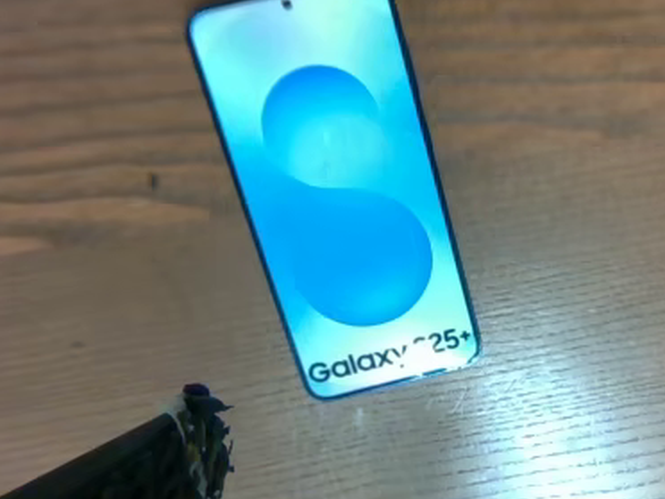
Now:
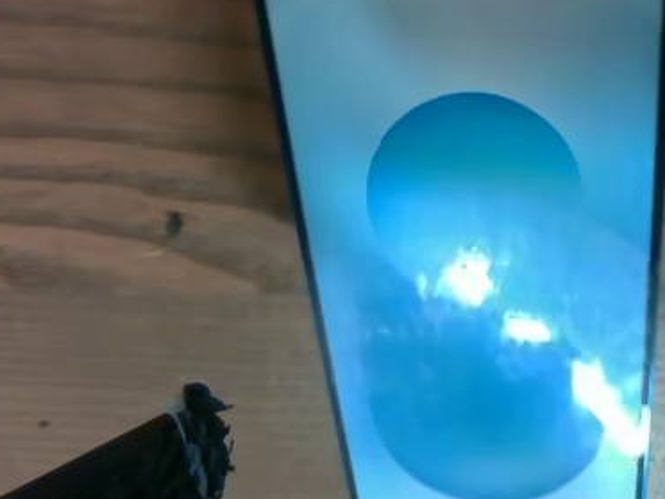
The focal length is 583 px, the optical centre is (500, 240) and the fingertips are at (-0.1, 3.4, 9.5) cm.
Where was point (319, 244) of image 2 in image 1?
[244, 176]
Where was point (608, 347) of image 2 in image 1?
[418, 200]
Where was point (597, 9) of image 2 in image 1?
[359, 15]
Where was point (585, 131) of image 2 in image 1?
[369, 76]
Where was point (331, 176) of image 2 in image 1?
[243, 132]
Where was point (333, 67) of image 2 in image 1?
[234, 66]
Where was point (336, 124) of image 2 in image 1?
[239, 100]
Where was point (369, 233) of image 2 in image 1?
[269, 156]
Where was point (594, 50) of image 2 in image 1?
[363, 35]
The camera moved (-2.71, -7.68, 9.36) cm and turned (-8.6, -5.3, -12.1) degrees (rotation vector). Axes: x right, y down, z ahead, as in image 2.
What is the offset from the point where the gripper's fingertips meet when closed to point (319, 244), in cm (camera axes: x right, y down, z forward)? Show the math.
In image 1: (244, 176)
Lens distortion: small
Corrected for the turn = (244, 176) rotated by (8.6, 5.3, 12.1) degrees = (326, 42)
Disparity in y = 42 − 244 = -202 px
Pixels from centre = 42 − 240 = -198 px
Depth = (focal length × move down − pixels from centre × move ahead) ÷ disparity = (583 × (-7.68) − (-198) × 9.36) ÷ (-202) = (-4477.44 − (-1853.28)) ÷ (-202) = -2624.16 ÷ (-202) = 13.0 cm
Right of the camera = (x − centre x) × depth ÷ focal length = (319 − 500) × 13.0 ÷ 583 = -4.0 cm
Down from the camera = (y − centre y) × depth ÷ focal length = (244 − 240) × 13.0 ÷ 583 = 0.1 cm
From the fingertips = (right, down, depth) − fingertips = (-4.0, 0.1, 13.0) − (-0.1, 3.4, 9.5) = (-3.9, -3.3, 3.5) cm
Between the fingers? no
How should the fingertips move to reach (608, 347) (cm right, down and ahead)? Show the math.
In image 1: (418, 200)
Lens distortion: small
Corrected for the turn = (418, 200) rotated by (8.6, 5.3, 12.1) degrees = (491, 101)
Disparity in y = 101 − 347 = -246 px
Pixels from centre = 101 − 240 = -139 px
Depth = (focal length × move down − pixels from centre × move ahead) ÷ disparity = (583 × (-7.68) − (-139) × 9.36) ÷ (-246) = (-4477.44 − (-1301.04)) ÷ (-246) = -3176.4 ÷ (-246) = 12.9 cm
Right of the camera = (x − centre x) × depth ÷ focal length = (608 − 500) × 12.9 ÷ 583 = 2.4 cm
Down from the camera = (y − centre y) × depth ÷ focal length = (347 − 240) × 12.9 ÷ 583 = 2.4 cm
From the fingertips = (right, down, depth) − fingertips = (2.4, 2.4, 12.9) − (-0.1, 3.4, 9.5) = (2.5, -1.0, 3.4) cm
Between the fingers? no
